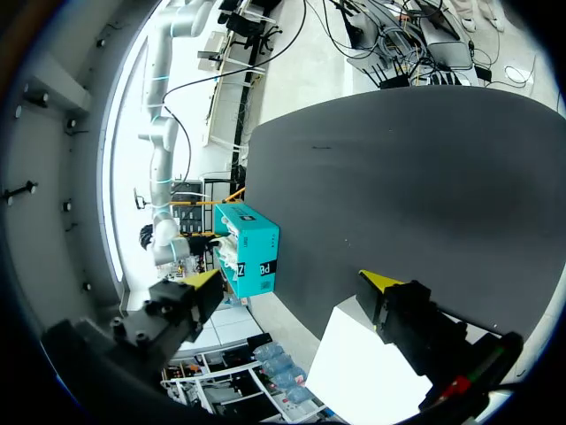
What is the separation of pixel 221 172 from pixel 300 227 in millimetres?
3046

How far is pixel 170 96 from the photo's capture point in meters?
2.350

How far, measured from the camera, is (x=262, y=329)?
107.34 inches

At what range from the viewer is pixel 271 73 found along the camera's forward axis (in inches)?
92.24

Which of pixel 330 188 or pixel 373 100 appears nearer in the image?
pixel 373 100

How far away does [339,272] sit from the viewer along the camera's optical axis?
435 millimetres

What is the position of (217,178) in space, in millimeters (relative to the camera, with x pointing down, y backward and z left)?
(-546, -3240, 1276)

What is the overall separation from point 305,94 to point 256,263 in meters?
1.795

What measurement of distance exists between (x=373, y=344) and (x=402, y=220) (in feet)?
0.731

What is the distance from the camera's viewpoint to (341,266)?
427 millimetres

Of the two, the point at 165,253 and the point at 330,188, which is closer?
the point at 330,188

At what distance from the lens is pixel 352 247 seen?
40.2cm

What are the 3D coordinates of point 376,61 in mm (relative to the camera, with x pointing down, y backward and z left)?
(-842, -730, -511)

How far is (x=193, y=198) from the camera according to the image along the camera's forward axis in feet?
8.790

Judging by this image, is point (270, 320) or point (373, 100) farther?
point (270, 320)

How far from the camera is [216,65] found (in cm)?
252.3

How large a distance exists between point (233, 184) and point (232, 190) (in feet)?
0.386

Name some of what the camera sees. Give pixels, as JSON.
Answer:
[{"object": "white box", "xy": [370, 371]}]
